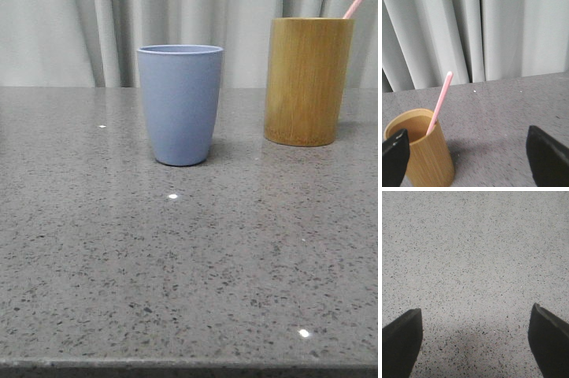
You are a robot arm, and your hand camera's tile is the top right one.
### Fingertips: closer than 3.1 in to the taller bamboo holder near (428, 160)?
no

